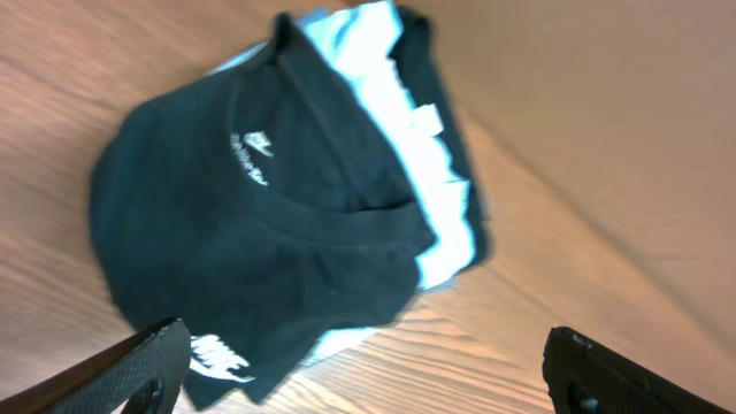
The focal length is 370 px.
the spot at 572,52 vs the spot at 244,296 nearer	spot at 244,296
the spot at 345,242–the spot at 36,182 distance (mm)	255
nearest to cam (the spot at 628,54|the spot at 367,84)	spot at 367,84
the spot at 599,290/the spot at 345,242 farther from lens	spot at 599,290
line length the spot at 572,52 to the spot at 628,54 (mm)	47
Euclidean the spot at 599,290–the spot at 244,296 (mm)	574
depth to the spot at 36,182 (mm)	285
